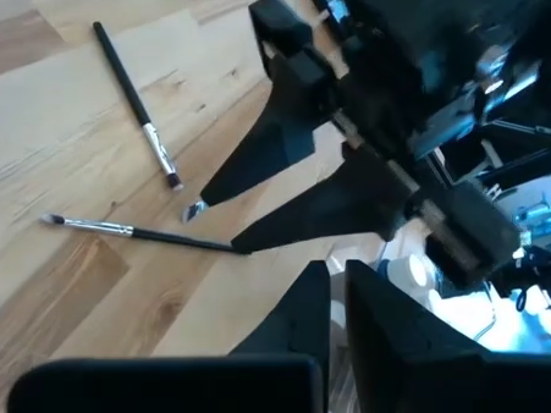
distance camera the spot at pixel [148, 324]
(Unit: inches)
Approximately 10 inches.

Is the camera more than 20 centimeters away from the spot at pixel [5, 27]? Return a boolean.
true

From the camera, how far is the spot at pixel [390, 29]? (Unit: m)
Roughly 0.14 meters from the viewpoint.

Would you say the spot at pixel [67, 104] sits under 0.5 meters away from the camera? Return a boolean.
true

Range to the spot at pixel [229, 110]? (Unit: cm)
It's roughly 38 centimeters from the lens.

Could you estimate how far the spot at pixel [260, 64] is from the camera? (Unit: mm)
The depth is 455 millimeters.

